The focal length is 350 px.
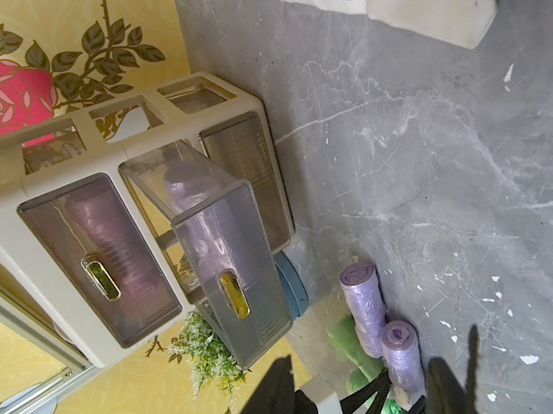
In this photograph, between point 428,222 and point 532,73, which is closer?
point 532,73

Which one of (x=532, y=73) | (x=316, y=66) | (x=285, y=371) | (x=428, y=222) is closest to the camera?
(x=285, y=371)

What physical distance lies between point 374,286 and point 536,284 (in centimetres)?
17.3

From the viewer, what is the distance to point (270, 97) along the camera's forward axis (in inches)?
14.90

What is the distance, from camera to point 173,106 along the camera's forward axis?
1.341ft

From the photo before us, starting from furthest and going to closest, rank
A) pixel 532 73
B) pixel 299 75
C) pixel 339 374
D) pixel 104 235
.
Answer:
pixel 339 374 → pixel 104 235 → pixel 299 75 → pixel 532 73

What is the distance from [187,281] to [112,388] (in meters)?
0.70

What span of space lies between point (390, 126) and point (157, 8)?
453mm

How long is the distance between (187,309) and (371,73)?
1.143ft

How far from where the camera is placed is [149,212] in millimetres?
381

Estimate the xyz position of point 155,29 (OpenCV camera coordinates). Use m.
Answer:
(-0.177, -0.252, 0.560)

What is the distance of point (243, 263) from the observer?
0.32 meters

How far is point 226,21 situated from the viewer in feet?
1.28

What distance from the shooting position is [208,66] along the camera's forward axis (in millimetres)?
502

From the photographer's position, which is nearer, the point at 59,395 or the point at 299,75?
the point at 299,75

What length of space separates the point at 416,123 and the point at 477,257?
0.09 meters

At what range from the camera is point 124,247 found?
390 mm

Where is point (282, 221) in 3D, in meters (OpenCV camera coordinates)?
(0.012, 0.018, 0.474)

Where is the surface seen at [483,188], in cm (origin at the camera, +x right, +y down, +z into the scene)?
(12.3, -1.0, 18.7)

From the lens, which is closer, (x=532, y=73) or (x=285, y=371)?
(x=285, y=371)

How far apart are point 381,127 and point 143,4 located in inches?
17.51

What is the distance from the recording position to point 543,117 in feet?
0.46

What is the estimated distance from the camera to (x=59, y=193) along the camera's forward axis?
1.110ft
